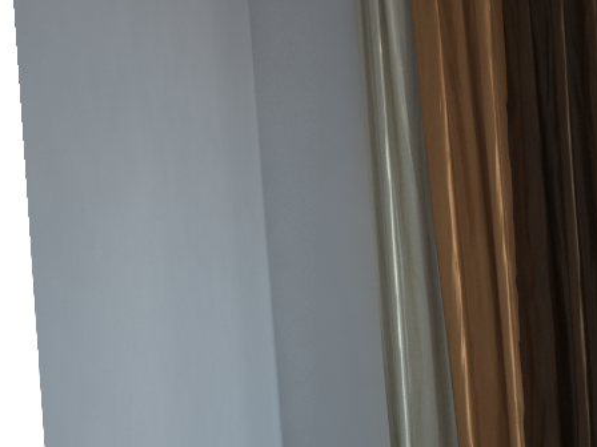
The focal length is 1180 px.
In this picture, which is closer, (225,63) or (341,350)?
(225,63)

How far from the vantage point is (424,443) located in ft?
11.9

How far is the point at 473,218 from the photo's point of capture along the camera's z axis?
11.9 feet

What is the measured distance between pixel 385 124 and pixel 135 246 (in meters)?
1.68

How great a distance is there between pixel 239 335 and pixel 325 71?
41.2 inches

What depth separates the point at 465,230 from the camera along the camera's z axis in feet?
11.9

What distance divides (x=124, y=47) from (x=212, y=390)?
88cm

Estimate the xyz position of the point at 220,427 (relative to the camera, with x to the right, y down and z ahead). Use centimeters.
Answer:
(-18, 47, 272)

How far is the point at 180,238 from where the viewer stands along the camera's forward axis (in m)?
2.46

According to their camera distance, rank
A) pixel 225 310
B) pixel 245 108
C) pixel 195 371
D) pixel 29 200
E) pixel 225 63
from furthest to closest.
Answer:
pixel 245 108
pixel 225 63
pixel 225 310
pixel 195 371
pixel 29 200

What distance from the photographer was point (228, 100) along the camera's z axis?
3.22m

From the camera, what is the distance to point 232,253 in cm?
308

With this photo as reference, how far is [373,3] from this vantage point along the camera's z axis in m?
3.65

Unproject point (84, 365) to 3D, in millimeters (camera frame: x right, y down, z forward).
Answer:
(-304, 204, 1733)

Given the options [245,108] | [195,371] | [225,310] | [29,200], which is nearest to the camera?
[29,200]

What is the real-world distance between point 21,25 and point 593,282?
2.37m

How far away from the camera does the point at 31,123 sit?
1589 millimetres

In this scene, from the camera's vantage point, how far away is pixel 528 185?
141 inches

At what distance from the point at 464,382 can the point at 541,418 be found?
0.27 meters

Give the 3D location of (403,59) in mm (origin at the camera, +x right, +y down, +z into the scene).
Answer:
(325, -512, 3667)

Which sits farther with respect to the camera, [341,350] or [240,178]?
[341,350]

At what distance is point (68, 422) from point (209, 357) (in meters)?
1.04

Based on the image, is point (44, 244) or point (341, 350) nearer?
point (44, 244)
